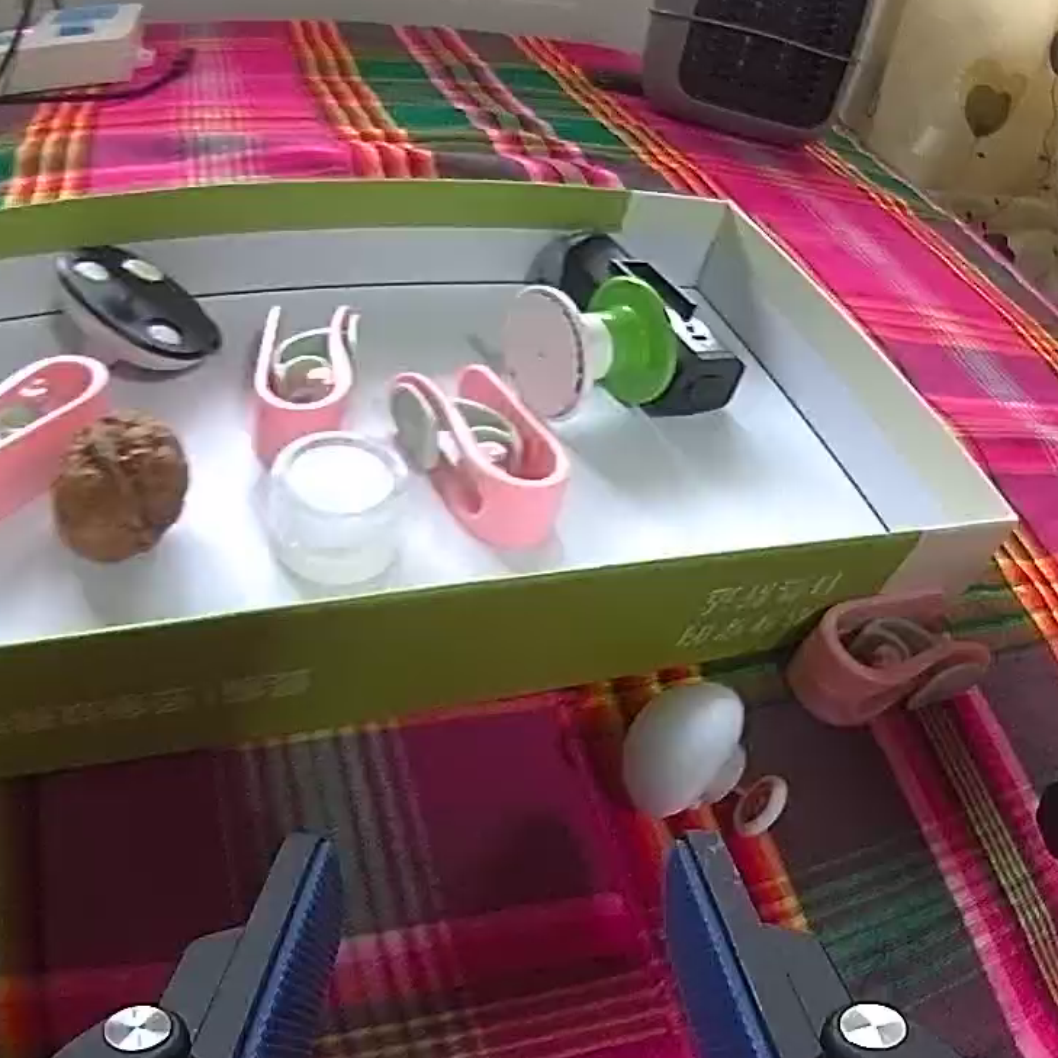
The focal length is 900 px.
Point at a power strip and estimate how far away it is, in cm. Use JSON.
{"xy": [34, 58], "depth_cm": 31.4}
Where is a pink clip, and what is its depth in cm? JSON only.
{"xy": [877, 649], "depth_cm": 17.6}
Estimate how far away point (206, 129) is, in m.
0.309
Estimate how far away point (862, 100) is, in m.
0.659
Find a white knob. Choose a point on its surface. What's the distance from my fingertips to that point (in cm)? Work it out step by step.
Where the fingertips would meet: pixel (499, 861), depth ≈ 13.1 cm
White knob: pixel (681, 748), depth ≈ 14.4 cm
Forward = object depth - fingertip depth = 14.4 - 13.1 = 1.3 cm
Right of the fingertips ≈ 3.0 cm
Down from the fingertips ≈ -1.5 cm
Total distance = √(forward² + right² + down²) = √(1.3² + 3.0² + (-1.5)²) = 3.6 cm
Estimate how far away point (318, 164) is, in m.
0.295
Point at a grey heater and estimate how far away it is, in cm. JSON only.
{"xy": [755, 21], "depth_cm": 37.1}
